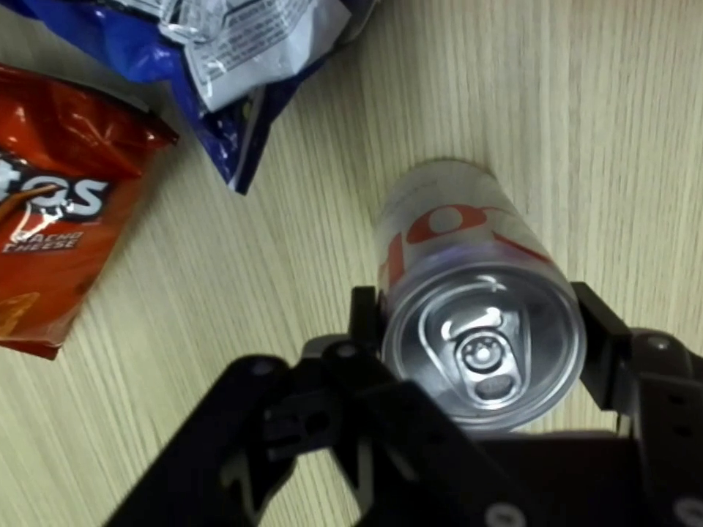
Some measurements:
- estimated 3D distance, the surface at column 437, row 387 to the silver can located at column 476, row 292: 3.1 centimeters.
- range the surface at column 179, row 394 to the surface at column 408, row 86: 19.4 centimeters.
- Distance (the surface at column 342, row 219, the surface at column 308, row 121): 4.5 centimeters.
